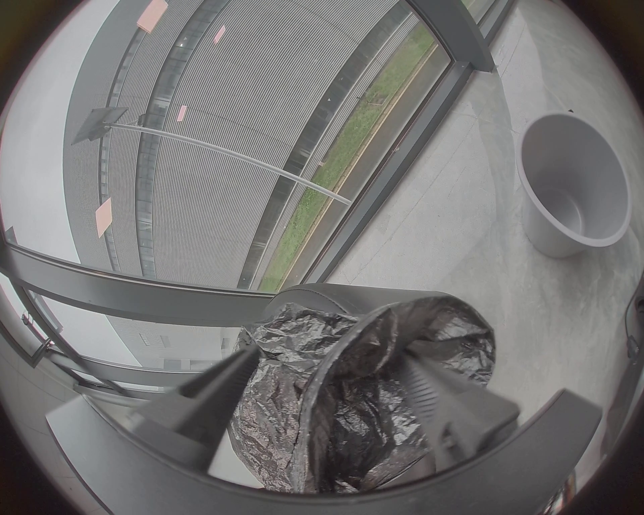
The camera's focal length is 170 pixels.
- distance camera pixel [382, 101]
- 44.0 cm
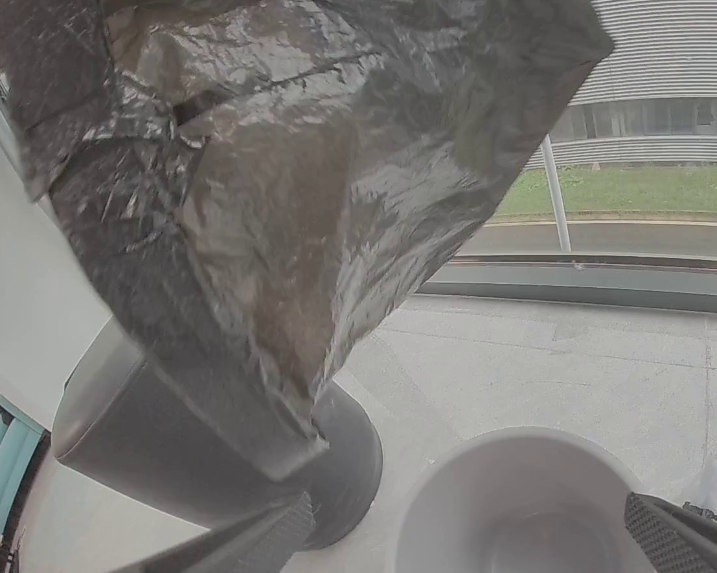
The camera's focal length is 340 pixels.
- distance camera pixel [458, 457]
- 27.5 cm
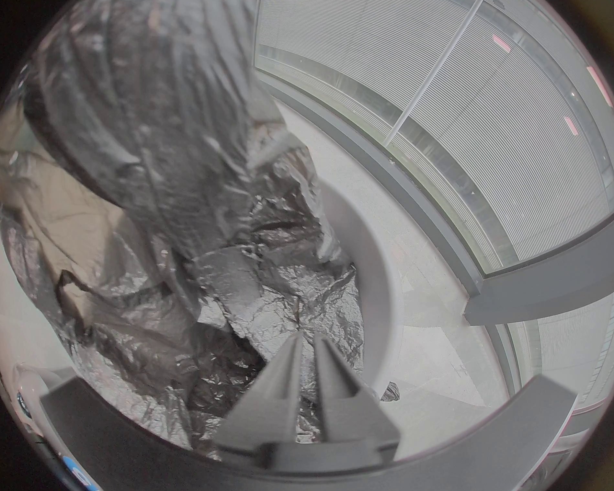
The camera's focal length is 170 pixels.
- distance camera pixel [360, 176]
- 48.4 cm
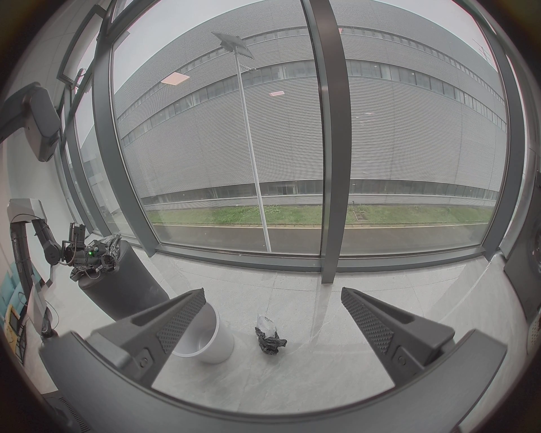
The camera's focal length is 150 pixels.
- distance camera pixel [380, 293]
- 59.6 cm
